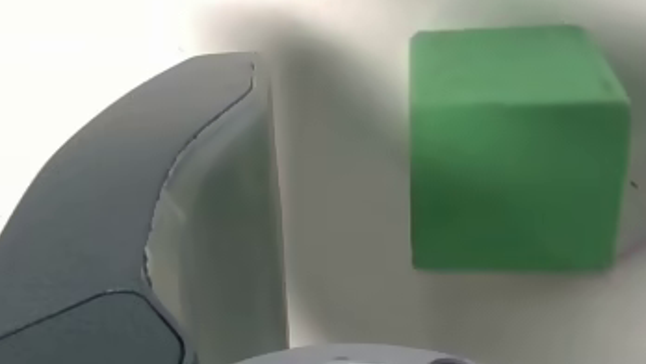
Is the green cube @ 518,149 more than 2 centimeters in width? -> yes
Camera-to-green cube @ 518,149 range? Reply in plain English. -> 13.8 centimeters, roughly.
